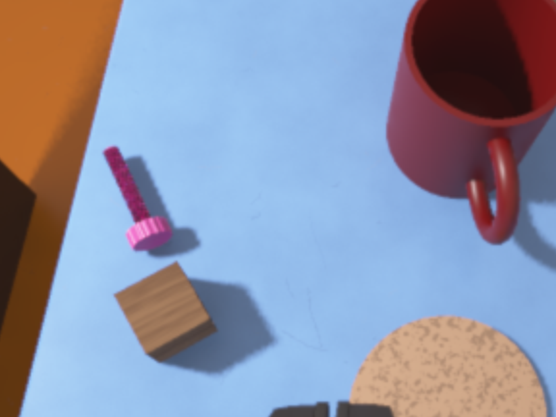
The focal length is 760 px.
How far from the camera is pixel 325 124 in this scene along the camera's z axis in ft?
1.27

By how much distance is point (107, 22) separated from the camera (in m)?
1.28

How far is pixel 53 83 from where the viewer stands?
48.99 inches

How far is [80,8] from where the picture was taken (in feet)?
4.22

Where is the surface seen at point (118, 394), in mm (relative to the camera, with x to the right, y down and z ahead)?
(-69, 83, 349)

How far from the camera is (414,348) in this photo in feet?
1.13

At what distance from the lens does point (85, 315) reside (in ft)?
1.19

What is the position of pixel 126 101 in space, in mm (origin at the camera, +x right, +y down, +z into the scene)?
(-73, -52, 396)

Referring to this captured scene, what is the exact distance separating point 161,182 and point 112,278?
0.05 m

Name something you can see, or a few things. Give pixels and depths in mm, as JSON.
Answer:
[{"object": "coaster", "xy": [458, 412], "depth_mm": 333}, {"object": "bolt", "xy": [136, 205], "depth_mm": 364}, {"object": "cube", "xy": [165, 313], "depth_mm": 330}, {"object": "mug", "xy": [481, 72], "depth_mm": 383}]

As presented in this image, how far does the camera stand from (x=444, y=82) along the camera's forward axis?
388mm

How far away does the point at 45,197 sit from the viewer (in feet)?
3.88
